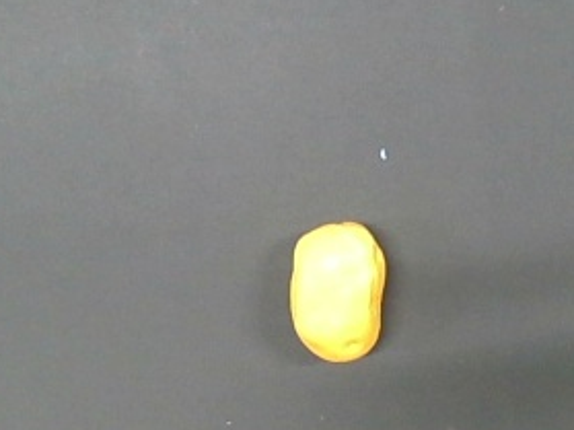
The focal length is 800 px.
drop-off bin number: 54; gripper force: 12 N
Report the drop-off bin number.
The drop-off bin number is 54.
What's the camera's distance to the surface at <537, 50>, in centimeters? Number only.
52.2
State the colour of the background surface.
The surface is dark grey.
In this image, is the potato at <336, 293> over 100 centimeters away from the camera?
Nope
need distance the surface at <206, 239> to the potato at <336, 293>
(in centimeters) Number only.
10.8
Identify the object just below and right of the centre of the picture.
It is a smooth, yellow, lumpy thing that looks like a potato.
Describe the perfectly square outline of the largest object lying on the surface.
Its outline isn't square; it is a rounded, uneven oblong.
camera to the surface at <398, 73> distance pls
(in centimeters) Number only.
53.1
